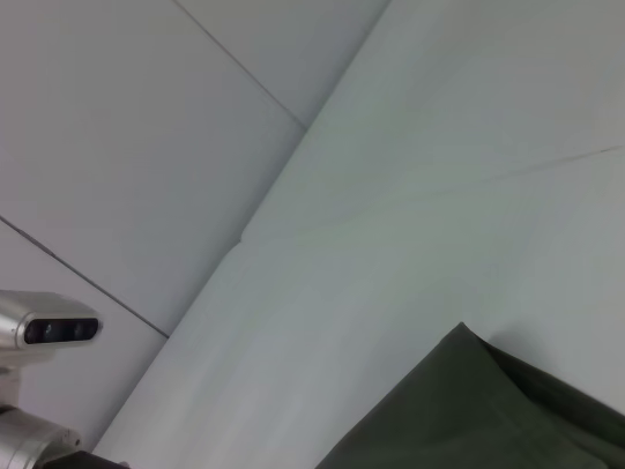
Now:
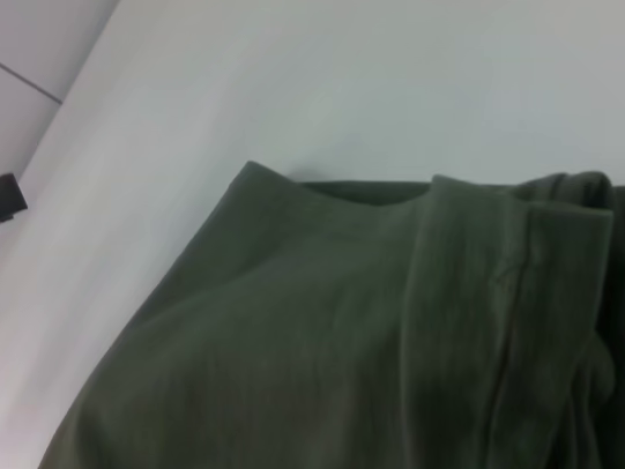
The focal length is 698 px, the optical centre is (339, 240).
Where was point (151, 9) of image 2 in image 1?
[252, 269]
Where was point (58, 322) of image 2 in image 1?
out of view
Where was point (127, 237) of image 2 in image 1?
[220, 468]
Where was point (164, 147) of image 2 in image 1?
[257, 391]
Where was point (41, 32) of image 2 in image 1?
[160, 280]
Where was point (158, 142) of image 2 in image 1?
[252, 386]
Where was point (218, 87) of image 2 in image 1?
[306, 345]
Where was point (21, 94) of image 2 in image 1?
[137, 330]
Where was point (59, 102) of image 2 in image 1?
[167, 336]
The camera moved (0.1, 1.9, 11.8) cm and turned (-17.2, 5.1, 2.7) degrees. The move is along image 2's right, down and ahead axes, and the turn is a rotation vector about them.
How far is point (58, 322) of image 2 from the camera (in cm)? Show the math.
Same point in image 1: out of view, so can't triangulate
Estimated depth ~ 53.1 cm
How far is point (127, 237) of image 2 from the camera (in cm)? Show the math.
Same point in image 1: (220, 468)
Lens distortion: small
With the camera's turn undone = (220, 468) rotated by (17.2, -5.1, -2.7) degrees = (168, 259)
Shift in x = 168 - 127 = 41 px
Pixels from centre = 168 - 339 = -171 px
Depth = (focal length * move right - pixels from centre * move ahead) / shift = (698 * 0.1 - (-171) * 11.8) / 41 = (69.8 - (-2017.8)) / 41 = 2087.6 / 41 = 50.9 cm
